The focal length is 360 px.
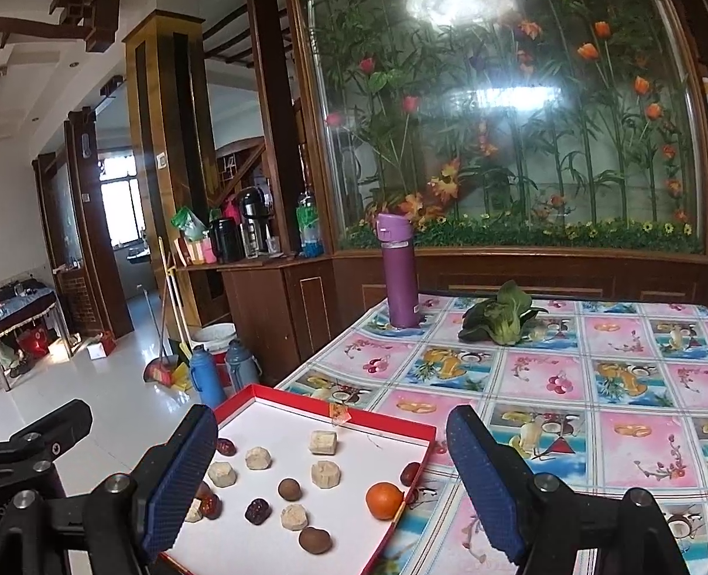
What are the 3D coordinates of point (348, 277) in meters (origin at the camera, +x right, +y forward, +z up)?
(-0.024, 1.685, 0.048)

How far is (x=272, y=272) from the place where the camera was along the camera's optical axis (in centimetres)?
166.1

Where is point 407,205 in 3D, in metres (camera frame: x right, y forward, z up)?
(0.232, 1.512, 0.353)

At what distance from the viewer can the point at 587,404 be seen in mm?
372

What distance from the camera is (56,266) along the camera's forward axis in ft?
11.48

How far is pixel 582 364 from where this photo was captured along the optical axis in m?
0.47

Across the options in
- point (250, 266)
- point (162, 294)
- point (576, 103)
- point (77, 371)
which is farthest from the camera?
point (77, 371)

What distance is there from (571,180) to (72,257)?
475.8 cm

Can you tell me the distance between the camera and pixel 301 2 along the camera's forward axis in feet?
4.51

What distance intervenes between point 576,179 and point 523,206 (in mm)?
267

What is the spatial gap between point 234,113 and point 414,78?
15.095 feet

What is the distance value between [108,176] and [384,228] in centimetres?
553.5

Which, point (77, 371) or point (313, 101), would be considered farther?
point (77, 371)

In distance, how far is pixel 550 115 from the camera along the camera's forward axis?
117.8 cm

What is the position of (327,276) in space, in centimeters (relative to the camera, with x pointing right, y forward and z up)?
(-12.4, 171.0, 5.4)

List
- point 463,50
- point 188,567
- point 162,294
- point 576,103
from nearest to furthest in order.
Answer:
point 188,567, point 576,103, point 463,50, point 162,294

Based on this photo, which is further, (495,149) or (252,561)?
(495,149)

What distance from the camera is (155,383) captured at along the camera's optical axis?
6.967 ft

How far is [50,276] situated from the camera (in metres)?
3.52

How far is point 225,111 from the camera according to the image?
474.9cm

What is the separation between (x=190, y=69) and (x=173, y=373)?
2.06 meters

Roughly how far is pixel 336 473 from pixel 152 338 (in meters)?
3.31

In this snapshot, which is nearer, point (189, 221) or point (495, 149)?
point (495, 149)
